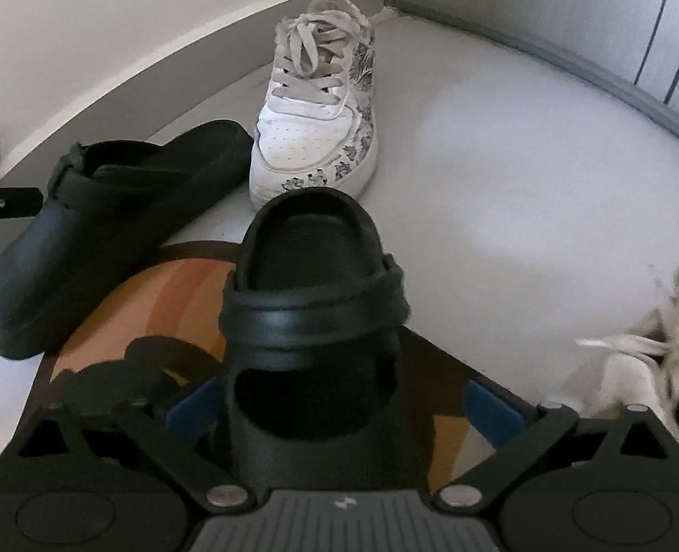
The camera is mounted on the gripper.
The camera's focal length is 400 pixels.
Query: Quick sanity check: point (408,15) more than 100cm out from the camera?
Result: No.
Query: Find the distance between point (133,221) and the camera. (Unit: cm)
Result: 27.8cm.
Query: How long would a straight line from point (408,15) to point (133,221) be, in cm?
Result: 59.0cm.
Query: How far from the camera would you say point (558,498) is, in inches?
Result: 1.9in.
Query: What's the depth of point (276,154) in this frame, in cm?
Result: 29.3cm.
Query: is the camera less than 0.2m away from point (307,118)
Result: No.
